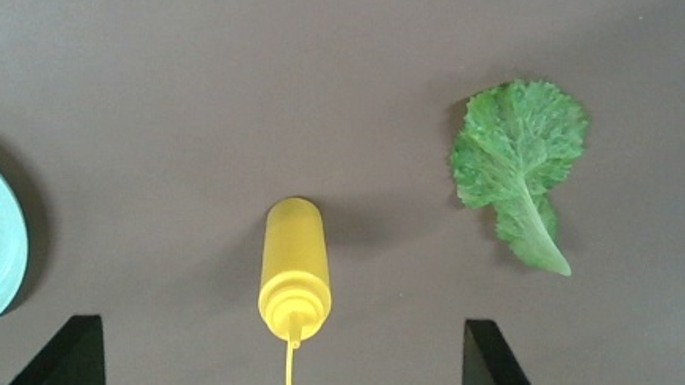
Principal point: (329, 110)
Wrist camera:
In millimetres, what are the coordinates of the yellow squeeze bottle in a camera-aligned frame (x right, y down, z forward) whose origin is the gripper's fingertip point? -10, 59, 223
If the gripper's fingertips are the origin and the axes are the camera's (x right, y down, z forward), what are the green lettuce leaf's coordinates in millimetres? 166, -30, 339
